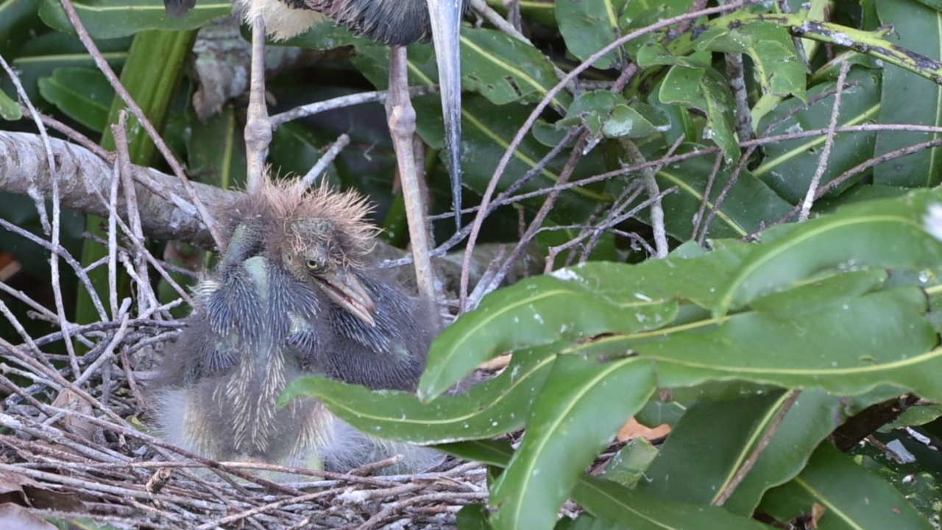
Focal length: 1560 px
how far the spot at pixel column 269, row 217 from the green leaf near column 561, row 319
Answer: 11.3 inches
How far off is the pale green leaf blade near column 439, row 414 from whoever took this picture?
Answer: 25.5 inches
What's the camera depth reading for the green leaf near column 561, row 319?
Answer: 23.6 inches
